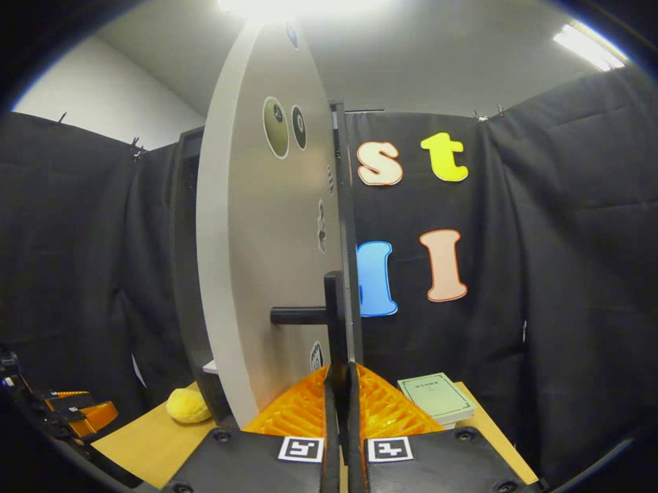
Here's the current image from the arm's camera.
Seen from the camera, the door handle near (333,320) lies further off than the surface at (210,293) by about 2.0 cm.
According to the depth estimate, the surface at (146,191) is 82.0 cm from the camera.
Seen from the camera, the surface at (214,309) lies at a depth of 8.8 cm.
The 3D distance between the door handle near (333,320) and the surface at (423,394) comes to 70.7 cm.
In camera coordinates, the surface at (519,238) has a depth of 75.2 cm.
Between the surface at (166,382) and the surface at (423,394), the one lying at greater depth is the surface at (166,382).
